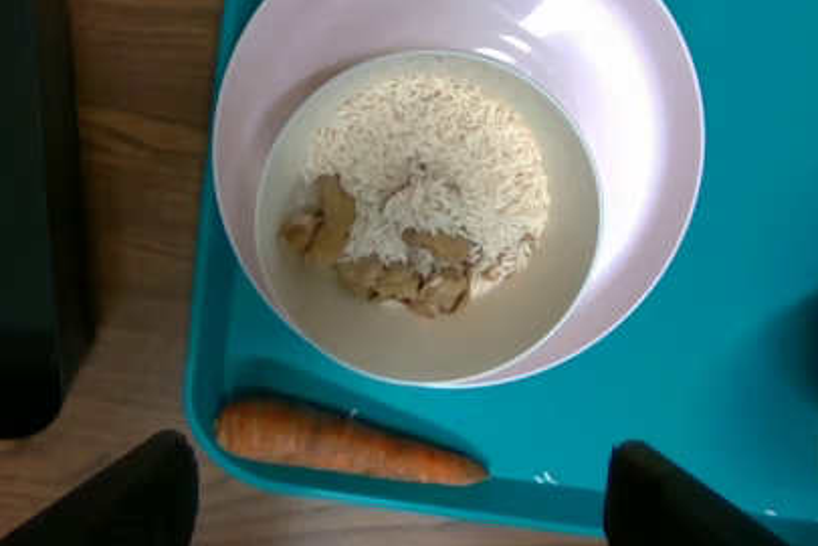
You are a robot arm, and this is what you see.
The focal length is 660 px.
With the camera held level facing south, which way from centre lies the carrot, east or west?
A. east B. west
A. east
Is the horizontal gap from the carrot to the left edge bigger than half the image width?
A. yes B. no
B. no
